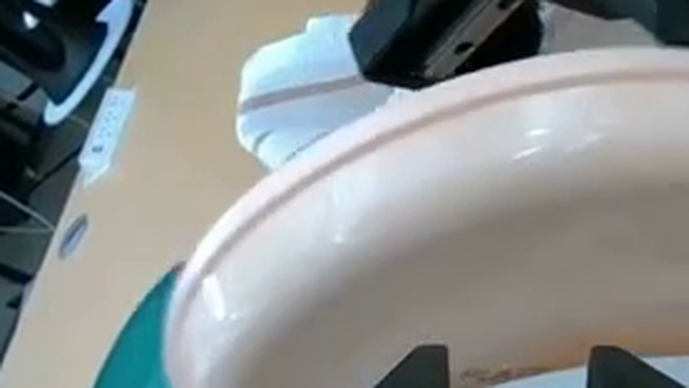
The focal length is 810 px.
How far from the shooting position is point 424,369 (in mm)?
96

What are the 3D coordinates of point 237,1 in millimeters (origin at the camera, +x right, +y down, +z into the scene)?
(-150, -276, 1203)

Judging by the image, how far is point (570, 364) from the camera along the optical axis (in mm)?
167

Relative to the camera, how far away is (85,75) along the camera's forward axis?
2.243 metres

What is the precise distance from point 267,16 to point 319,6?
13.6cm

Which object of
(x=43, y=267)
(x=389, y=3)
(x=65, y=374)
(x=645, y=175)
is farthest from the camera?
(x=43, y=267)

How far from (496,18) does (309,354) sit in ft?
0.399

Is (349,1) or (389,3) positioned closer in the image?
(389,3)

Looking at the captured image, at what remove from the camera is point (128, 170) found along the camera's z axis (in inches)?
47.17

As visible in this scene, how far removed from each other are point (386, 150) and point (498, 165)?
2.0 centimetres

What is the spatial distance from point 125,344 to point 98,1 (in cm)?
189.0

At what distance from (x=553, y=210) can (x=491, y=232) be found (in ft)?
0.039

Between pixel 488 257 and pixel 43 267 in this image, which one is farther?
pixel 43 267

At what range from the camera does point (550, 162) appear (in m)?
0.139

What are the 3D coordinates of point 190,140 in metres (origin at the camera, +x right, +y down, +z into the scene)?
(-0.193, -0.066, 1.055)

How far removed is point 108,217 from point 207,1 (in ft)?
1.288

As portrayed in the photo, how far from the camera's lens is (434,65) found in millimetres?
244

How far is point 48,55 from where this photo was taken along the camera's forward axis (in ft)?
7.640

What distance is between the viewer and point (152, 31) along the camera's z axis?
4.901ft

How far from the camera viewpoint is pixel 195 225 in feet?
2.966

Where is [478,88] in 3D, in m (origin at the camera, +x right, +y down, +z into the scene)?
(0.025, -0.019, 0.146)

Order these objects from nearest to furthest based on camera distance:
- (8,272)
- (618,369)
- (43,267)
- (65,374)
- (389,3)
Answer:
(618,369), (389,3), (65,374), (43,267), (8,272)

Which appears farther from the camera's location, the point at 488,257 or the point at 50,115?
the point at 50,115
